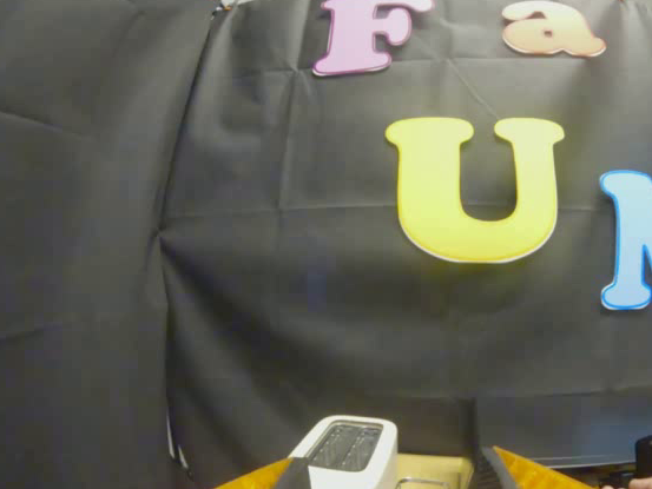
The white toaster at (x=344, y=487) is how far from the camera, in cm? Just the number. 33.2
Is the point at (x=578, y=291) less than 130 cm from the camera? yes
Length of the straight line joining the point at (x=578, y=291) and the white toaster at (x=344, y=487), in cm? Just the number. 54.2
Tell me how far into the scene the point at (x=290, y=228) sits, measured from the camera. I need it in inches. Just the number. 29.0
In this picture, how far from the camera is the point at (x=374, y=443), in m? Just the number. 0.438
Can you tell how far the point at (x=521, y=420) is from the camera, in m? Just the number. 0.413
